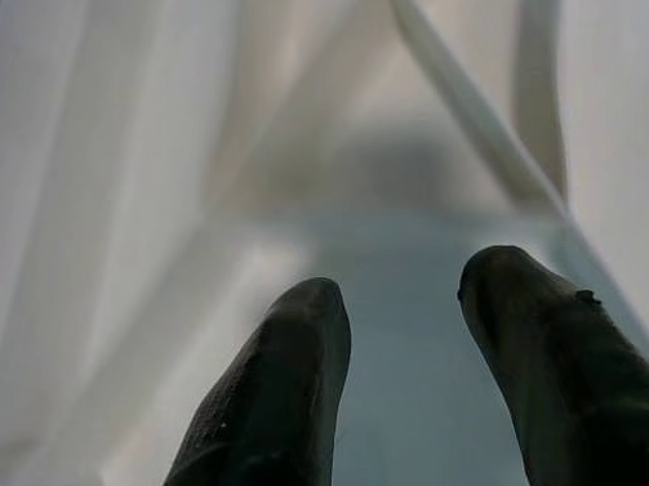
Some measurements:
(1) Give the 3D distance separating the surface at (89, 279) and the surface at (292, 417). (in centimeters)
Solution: 17.9 centimeters.
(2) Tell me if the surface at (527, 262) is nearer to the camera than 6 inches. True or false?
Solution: True.
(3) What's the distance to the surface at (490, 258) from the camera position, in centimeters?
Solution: 9.3 centimeters.
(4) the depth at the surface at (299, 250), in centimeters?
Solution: 18.1 centimeters.
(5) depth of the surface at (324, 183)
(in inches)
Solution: 7.2 inches.
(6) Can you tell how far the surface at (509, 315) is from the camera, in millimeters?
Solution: 81 millimeters.
